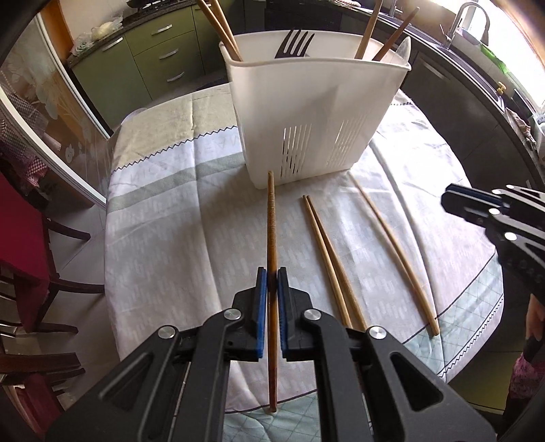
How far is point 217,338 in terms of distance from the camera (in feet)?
0.213

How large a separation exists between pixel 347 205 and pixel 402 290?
0.401 ft

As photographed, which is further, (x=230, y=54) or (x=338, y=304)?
(x=338, y=304)

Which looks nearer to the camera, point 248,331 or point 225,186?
point 248,331

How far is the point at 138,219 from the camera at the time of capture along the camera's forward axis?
0.747ft

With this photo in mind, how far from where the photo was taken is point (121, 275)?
202 millimetres

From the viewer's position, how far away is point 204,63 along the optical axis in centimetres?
122.9

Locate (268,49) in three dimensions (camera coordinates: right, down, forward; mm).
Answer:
(-2, -142, 128)

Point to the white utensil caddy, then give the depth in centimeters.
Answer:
[306,102], 12.9 centimeters

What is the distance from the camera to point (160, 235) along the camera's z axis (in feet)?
0.724

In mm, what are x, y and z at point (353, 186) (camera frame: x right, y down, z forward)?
(102, -45, 243)

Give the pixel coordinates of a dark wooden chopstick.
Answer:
(271, 220)

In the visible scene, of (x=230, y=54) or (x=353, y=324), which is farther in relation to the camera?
(x=353, y=324)

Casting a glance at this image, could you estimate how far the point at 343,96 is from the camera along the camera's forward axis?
0.419 ft

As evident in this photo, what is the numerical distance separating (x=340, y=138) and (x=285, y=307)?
0.531 feet

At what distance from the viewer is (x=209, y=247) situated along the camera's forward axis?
0.217 meters

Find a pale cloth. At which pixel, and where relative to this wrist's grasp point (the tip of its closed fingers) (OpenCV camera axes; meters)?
(170, 220), offset (-0.118, -0.038, 0.097)

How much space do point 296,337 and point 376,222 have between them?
19.9 centimetres

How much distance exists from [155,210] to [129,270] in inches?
3.19

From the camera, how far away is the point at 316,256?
0.214m
